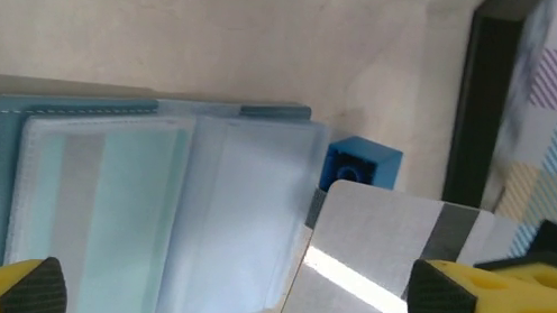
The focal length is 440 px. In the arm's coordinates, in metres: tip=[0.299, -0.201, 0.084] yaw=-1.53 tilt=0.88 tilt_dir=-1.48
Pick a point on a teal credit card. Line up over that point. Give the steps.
Teal credit card: pixel (110, 222)
Where the gripper would land: (84, 191)
Offset right in the image ≈ 0.007 m
Offset up in the image ≈ -0.015 m
Image right, in the arm's axes = (cos(yaw), sin(yaw)) = (cos(-1.53), sin(-1.53)) = (0.041, -0.999)
Image up, in the arm's axes = (-sin(yaw), cos(yaw)) = (0.999, 0.041)
Move = offset right × image right + offset up × image up = 0.007 × (0.041, -0.999) + (-0.015) × (0.999, 0.041) = (-0.015, -0.008) m
New position = tip + move = (0.299, -0.201) + (-0.015, -0.008) = (0.284, -0.209) m
Length of the move = √((-0.015)² + (-0.008)²) = 0.017 m
Lined up already (within 0.02 m)? 0.017 < 0.02, so yes
